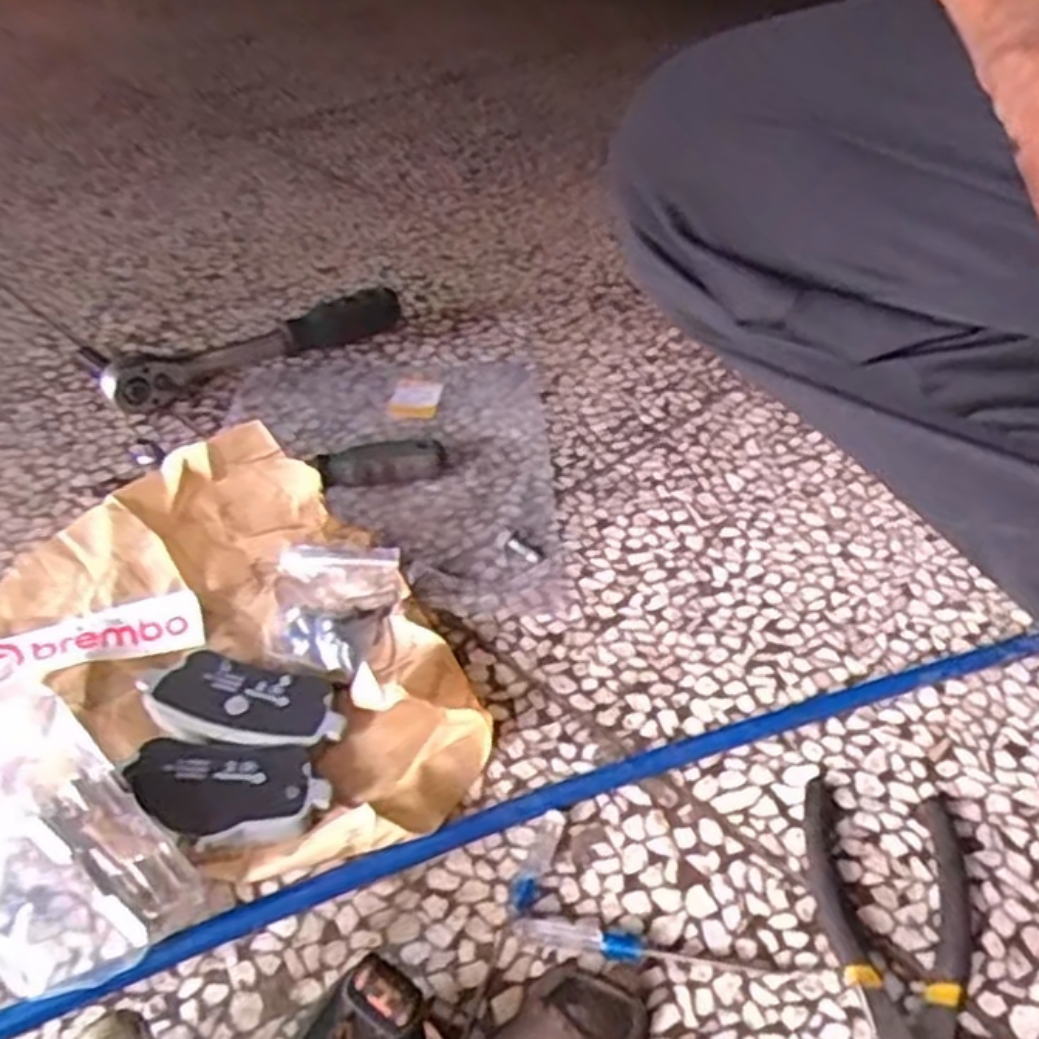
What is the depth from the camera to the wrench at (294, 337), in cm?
79.4
